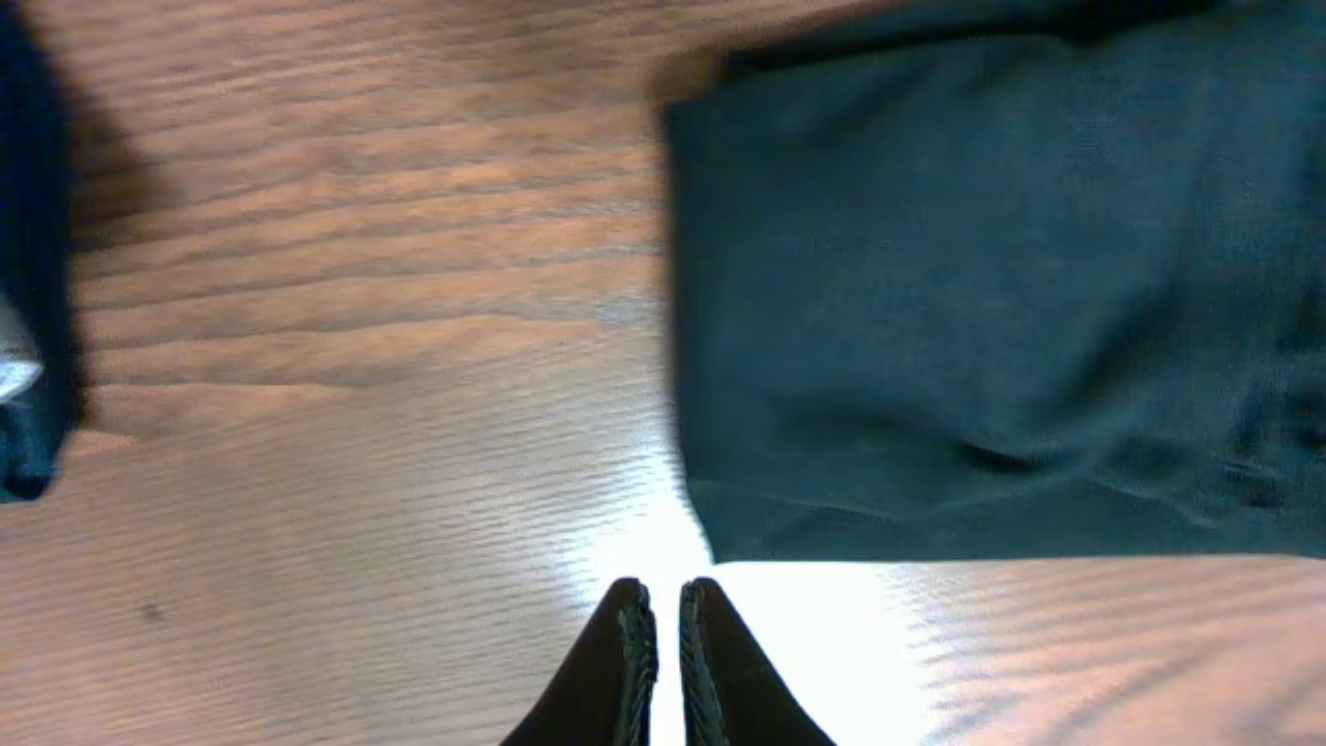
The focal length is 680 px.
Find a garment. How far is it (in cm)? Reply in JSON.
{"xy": [38, 411], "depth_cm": 19.8}
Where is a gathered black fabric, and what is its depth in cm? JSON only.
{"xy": [1001, 183], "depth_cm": 21.9}
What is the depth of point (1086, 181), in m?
0.221
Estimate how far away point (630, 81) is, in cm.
21.1
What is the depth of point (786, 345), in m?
0.227
